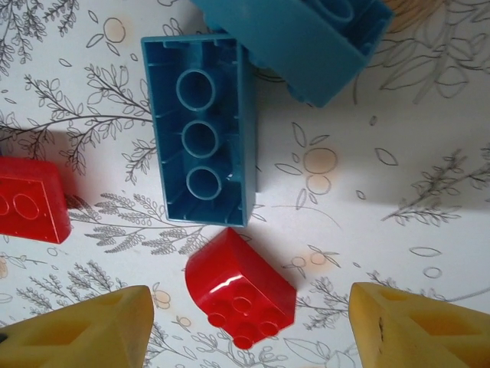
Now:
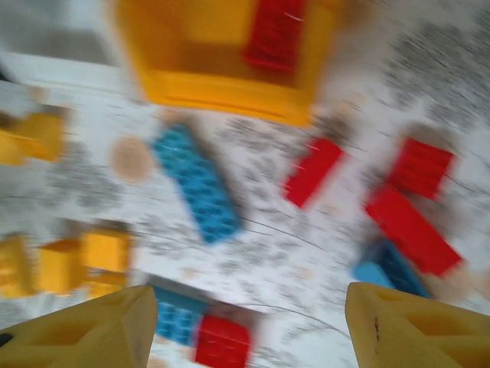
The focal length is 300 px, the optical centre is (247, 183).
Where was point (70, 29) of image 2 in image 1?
out of view
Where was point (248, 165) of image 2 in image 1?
out of view
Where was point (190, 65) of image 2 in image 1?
out of view
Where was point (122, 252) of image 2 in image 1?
out of view
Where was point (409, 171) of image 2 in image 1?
out of view
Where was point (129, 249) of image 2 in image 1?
out of view
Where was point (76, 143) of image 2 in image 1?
out of view
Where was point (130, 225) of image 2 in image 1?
out of view
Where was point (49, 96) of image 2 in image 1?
out of view
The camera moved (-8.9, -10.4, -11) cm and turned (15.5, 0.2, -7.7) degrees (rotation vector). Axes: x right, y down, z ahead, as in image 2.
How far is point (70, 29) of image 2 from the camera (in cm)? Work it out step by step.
In image 1: out of view, so can't triangulate
Depth by eye: about 25.9 cm
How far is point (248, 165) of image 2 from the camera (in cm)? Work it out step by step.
In image 1: out of view, so can't triangulate
Depth by eye: about 23.7 cm
